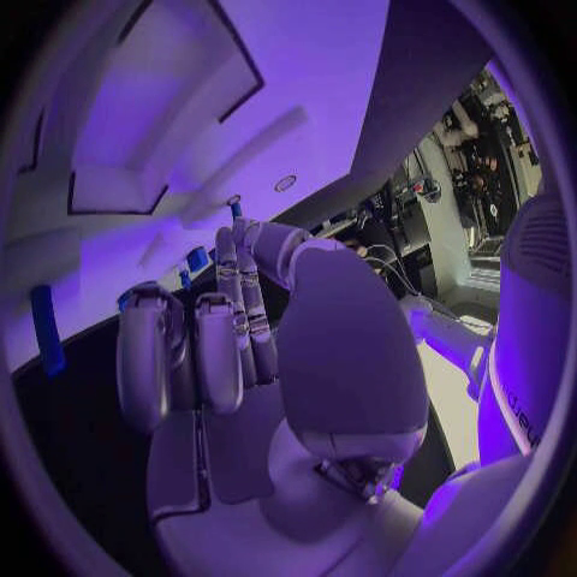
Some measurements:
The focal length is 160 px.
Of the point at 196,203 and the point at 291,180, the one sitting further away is the point at 291,180.
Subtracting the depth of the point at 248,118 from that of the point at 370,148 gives 3.8 inches.
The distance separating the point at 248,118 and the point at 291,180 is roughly 3.5 inches.
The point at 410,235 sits 44.6 inches from the camera.
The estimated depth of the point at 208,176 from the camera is 3.3 inches.
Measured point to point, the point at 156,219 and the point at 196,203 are 1.2 inches apart.
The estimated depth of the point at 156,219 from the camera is 3.5 inches.
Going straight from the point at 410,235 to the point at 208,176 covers 62.2 inches.
